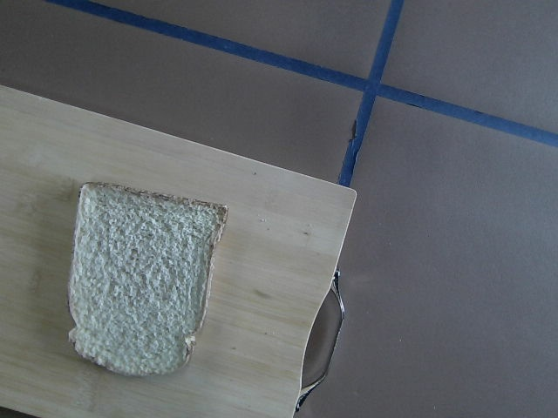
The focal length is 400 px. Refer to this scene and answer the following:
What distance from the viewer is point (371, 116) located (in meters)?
0.331

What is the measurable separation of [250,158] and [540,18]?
0.879ft

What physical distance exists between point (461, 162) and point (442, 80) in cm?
6.9

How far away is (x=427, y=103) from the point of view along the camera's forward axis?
13.05 inches

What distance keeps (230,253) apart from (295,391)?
0.121 m

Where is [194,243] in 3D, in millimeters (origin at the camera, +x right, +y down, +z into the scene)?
(-66, 28, 314)

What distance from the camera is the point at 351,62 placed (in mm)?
331

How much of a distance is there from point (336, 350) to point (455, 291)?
4.32 inches

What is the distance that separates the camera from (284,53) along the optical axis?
331 mm

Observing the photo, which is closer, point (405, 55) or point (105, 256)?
point (105, 256)

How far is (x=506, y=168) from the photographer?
1.090 ft

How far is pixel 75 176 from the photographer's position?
31.9 cm

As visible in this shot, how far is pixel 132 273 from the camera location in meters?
0.313

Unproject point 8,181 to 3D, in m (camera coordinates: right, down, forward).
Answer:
(-0.216, -0.021, 0.319)

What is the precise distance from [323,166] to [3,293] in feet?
0.906

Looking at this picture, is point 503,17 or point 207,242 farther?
point 503,17

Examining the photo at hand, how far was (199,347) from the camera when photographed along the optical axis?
31.8 cm

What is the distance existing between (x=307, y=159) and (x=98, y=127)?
0.169 meters

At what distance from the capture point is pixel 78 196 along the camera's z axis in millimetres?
306

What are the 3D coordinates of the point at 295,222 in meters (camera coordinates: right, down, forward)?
(0.012, 0.012, 0.319)
